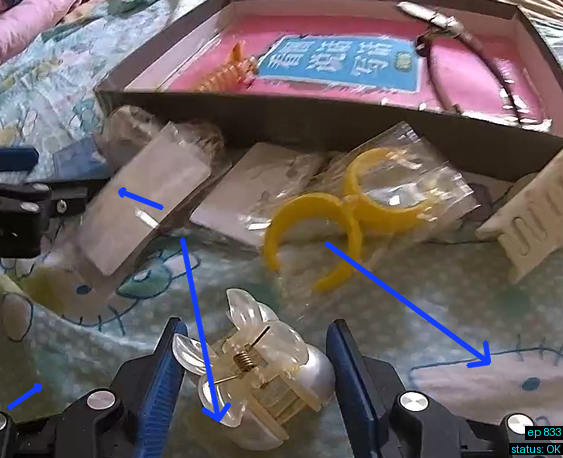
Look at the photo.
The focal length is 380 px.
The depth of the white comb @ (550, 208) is 12cm.
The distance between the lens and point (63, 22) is 61cm.
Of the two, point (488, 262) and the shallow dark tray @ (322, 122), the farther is the shallow dark tray @ (322, 122).
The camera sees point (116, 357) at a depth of 13cm.
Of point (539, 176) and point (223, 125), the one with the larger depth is point (223, 125).
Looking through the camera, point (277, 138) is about 19cm away.
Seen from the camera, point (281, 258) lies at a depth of 14cm.
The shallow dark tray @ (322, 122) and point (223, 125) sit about 6cm from each other.
